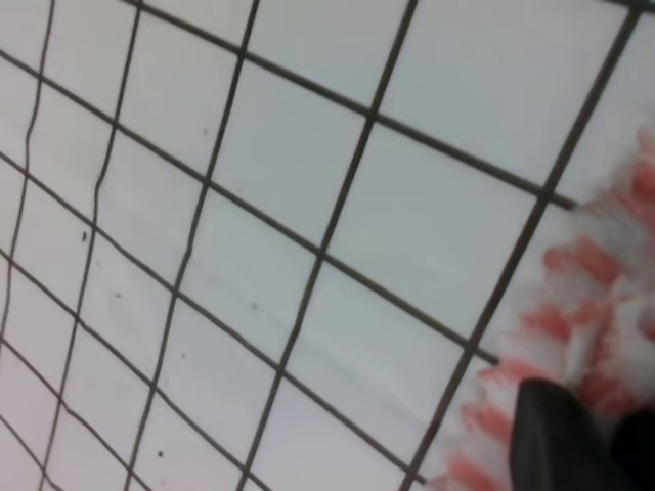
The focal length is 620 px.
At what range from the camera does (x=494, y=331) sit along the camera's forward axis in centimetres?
14.7

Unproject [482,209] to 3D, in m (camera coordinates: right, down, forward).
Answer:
(0.039, -0.013, 0.146)

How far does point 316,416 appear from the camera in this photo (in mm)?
181

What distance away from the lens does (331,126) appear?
0.544 ft

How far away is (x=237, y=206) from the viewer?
18.8cm

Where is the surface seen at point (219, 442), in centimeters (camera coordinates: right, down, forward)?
(-3.2, 5.9, 20.6)

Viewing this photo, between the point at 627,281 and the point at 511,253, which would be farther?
the point at 511,253

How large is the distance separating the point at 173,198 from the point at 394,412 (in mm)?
98

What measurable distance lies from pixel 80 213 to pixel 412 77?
14.0 centimetres

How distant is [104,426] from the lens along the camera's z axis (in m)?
0.241

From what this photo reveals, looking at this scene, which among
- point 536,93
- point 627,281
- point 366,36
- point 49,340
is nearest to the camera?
point 627,281

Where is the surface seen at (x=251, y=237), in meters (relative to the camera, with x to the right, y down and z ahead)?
(-0.020, -0.008, 0.187)

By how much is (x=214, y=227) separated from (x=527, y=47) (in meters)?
0.104

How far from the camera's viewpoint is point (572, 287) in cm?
12.0

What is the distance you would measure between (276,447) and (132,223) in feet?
0.298

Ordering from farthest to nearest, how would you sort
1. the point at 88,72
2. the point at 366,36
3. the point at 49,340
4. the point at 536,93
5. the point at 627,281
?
1. the point at 49,340
2. the point at 88,72
3. the point at 366,36
4. the point at 536,93
5. the point at 627,281

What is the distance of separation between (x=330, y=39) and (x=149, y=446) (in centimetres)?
15.5

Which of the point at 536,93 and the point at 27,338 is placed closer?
the point at 536,93

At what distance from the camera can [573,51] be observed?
0.130m

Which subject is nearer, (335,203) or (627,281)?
(627,281)

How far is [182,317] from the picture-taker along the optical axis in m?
0.208

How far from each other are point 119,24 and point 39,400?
15.7cm

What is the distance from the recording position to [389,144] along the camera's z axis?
15.7cm
